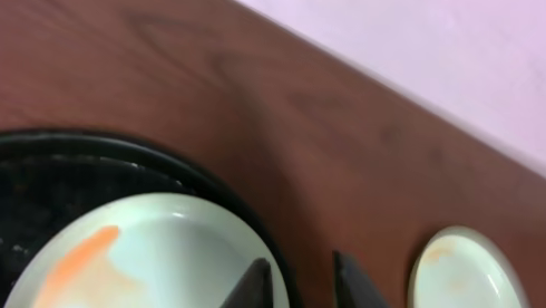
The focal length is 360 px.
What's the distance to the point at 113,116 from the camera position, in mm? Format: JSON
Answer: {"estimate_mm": 333}
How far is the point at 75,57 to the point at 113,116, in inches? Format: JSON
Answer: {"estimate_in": 2.6}
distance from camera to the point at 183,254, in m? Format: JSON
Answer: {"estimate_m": 0.297}
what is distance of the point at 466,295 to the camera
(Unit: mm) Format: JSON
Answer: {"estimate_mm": 431}
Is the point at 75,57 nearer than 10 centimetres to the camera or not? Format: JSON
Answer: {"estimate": false}
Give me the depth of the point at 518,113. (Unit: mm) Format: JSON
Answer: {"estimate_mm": 515}
